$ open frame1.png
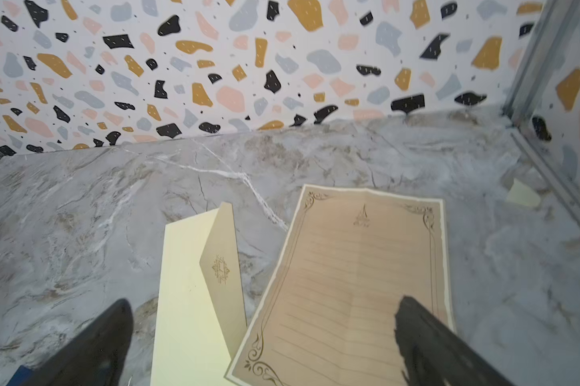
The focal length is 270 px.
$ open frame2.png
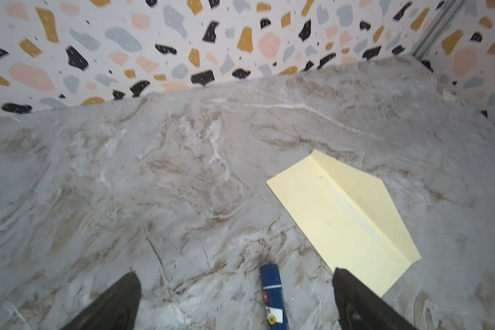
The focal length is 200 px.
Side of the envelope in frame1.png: left.
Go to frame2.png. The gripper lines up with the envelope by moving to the right.
